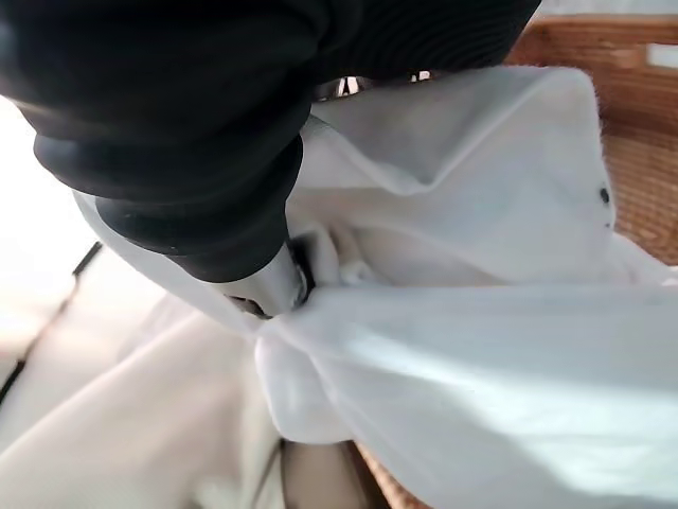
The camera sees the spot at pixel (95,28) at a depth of 3.3cm.
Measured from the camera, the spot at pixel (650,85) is 29.7cm away.
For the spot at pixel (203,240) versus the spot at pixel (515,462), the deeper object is the spot at pixel (515,462).
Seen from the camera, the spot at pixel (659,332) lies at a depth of 10.2cm.
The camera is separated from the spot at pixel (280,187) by 7.1cm.
